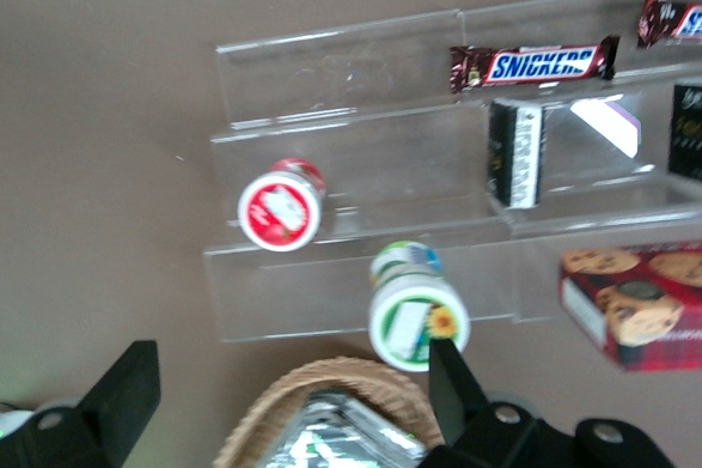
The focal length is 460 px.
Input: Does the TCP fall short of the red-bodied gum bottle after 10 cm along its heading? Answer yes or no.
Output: yes
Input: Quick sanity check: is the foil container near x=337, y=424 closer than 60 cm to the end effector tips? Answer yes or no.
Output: yes
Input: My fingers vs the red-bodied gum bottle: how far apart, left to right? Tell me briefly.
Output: Looks like 2 cm left.
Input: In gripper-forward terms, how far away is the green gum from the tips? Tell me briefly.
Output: Around 10 cm forward.
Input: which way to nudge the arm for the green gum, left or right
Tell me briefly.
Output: Right!
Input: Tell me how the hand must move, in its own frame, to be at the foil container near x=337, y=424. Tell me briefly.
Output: Move 2 cm right, 22 cm down and 27 cm forward.
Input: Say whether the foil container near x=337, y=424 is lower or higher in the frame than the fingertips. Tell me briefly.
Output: In the frame, the foil container near x=337, y=424 appears lower than the fingertips.
